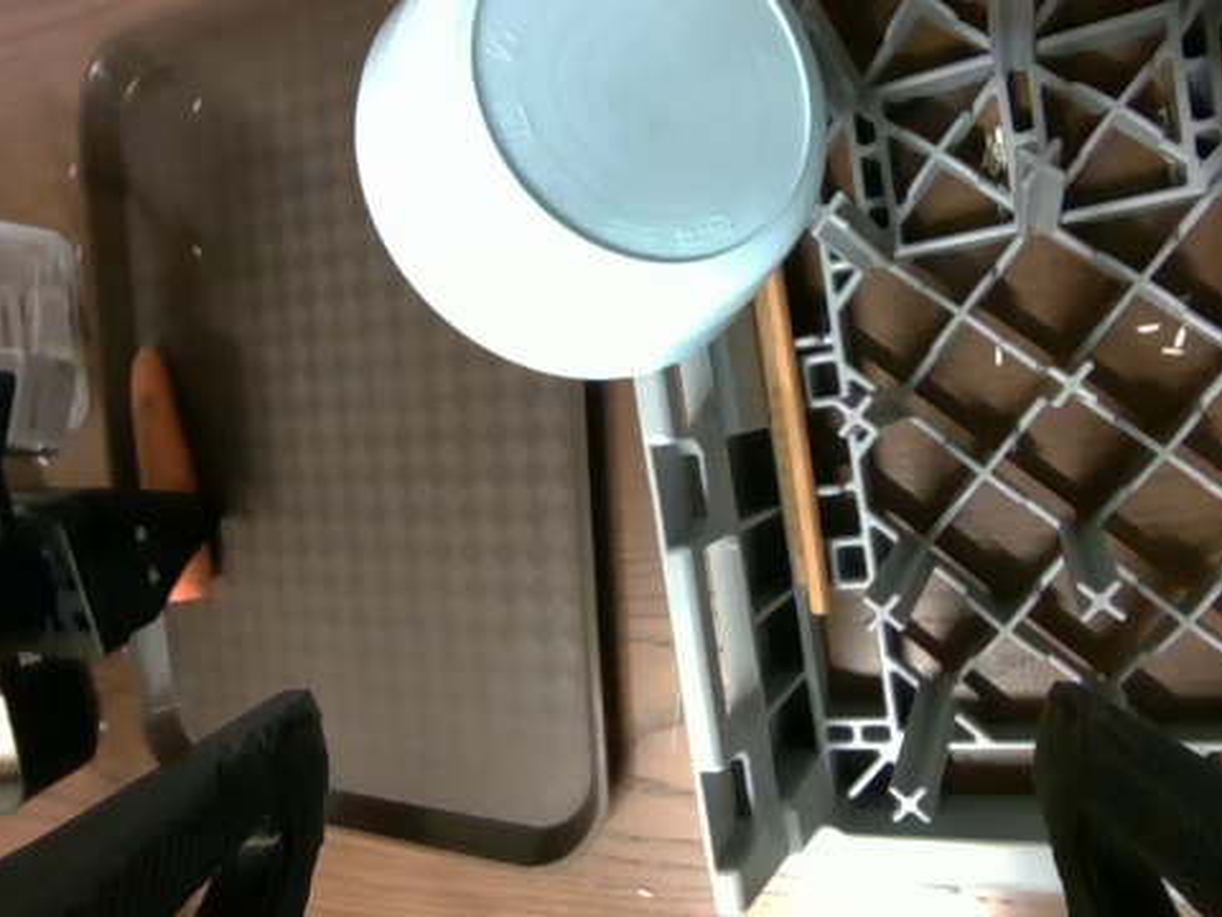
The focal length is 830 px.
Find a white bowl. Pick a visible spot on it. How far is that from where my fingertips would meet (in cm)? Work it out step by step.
Where the fingertips would meet: pixel (680, 758), depth ≈ 9.5 cm
White bowl: pixel (591, 131), depth ≈ 17.6 cm
Ahead = object depth − fingertip depth = 17.6 − 9.5 = 8.1 cm
Right of the fingertips ≈ -1.9 cm
Down from the fingertips ≈ -10.4 cm
Distance = √(ahead² + right² + down²) = √(8.1² + (-1.9)² + (-10.4)²) = 13.3 cm
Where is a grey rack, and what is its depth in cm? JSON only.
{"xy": [810, 760], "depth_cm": 30.3}
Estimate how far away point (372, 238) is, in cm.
38.6
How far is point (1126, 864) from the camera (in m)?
0.07
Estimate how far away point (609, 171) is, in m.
0.18
